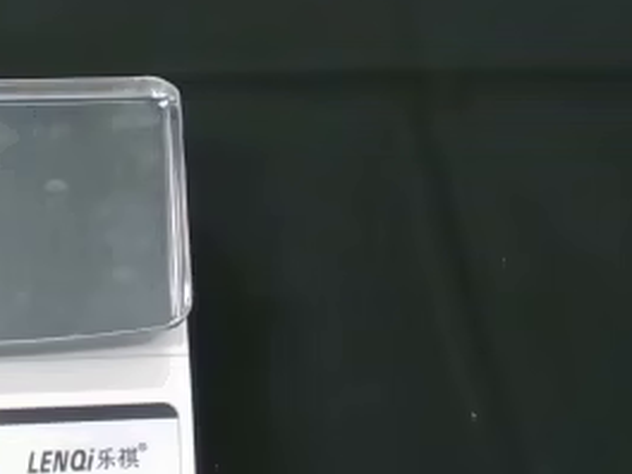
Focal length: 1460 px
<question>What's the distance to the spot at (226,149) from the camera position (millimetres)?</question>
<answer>754 millimetres.</answer>
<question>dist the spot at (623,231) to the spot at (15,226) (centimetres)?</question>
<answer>30.4 centimetres.</answer>
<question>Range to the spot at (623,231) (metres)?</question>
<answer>0.736 metres.</answer>
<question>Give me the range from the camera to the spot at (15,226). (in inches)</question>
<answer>23.9 inches.</answer>
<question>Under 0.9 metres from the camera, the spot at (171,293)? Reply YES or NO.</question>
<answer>YES.</answer>
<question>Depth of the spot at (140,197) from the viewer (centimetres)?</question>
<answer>62.5 centimetres.</answer>
